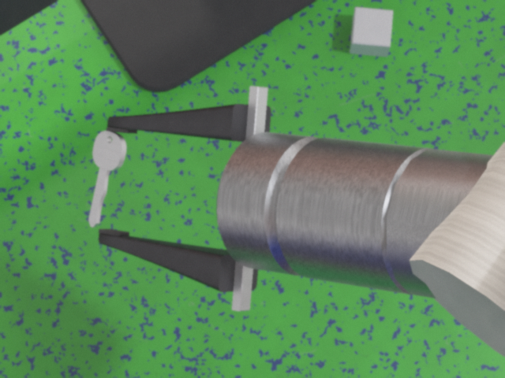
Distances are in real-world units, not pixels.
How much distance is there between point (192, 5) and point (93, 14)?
7.7cm

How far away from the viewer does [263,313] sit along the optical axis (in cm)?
134.6

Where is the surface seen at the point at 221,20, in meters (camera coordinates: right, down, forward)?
(-0.024, -0.130, 1.382)

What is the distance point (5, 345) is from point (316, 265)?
1.726ft

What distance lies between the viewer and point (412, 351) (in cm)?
134.0

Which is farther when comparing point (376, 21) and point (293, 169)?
point (376, 21)

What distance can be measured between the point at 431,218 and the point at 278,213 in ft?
0.29

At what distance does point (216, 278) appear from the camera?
91.7 centimetres

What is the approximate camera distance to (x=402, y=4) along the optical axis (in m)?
1.40

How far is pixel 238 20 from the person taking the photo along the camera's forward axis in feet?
4.53

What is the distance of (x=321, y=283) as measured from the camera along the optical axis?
1350mm

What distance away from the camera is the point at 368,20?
136.2 cm

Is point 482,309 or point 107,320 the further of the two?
point 107,320

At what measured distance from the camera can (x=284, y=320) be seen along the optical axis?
1.34m

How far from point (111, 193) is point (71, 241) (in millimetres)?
48

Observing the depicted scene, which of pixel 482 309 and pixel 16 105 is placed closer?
pixel 482 309

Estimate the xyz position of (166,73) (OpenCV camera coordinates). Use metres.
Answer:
(-0.066, -0.089, 1.373)
